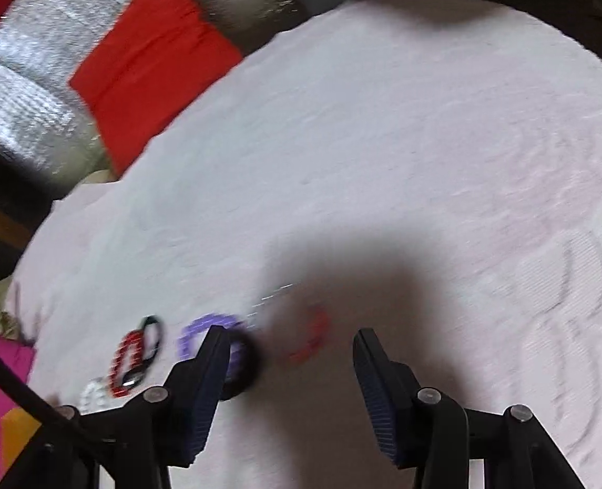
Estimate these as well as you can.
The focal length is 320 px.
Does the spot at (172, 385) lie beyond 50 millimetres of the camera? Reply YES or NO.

YES.

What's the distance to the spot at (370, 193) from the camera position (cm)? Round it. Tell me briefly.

Measured from the camera, the spot at (370, 193) is 19 centimetres away.

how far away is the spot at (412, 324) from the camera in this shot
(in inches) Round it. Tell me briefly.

The depth of the spot at (412, 324) is 6 inches.

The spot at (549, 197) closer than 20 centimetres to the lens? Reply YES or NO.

YES.

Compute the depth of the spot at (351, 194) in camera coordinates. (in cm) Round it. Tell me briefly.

The estimated depth of the spot at (351, 194) from the camera is 20 centimetres.

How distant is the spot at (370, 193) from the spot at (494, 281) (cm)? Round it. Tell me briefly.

As the crow flies, the spot at (494, 281) to the spot at (370, 193) is 9 centimetres.

